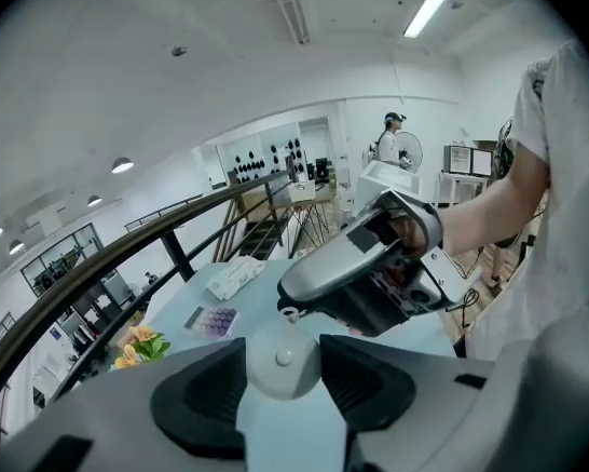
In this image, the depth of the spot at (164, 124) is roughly 100.7 inches.
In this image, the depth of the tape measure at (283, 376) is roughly 2.8 inches.
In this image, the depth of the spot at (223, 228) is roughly 39.2 inches.
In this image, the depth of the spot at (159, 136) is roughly 109.1 inches.
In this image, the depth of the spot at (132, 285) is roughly 150.0 inches.
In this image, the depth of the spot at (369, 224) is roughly 5.2 inches.
